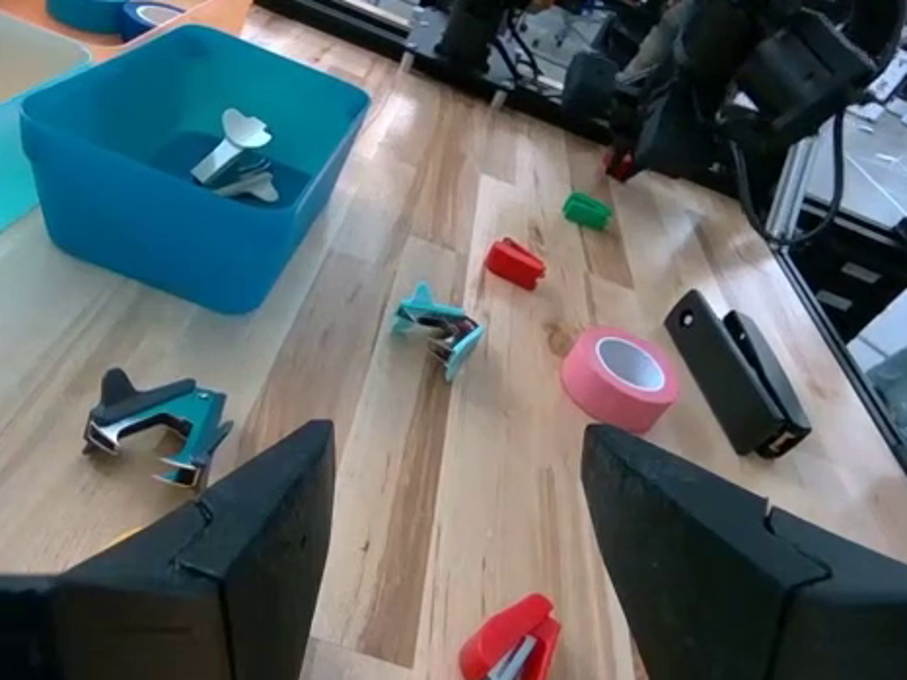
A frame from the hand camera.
Horizontal direction the pink tape must be moved in the image to align with the gripper: left.
In this image, the farther of the small red staple remover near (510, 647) and the red stapler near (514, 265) from the gripper's fingertips is the red stapler.
the depth move for the pink tape to reach the small red staple remover, relative to the camera, is closer
For the pink tape versus the small red staple remover in the camera frame, the vertical direction is up.
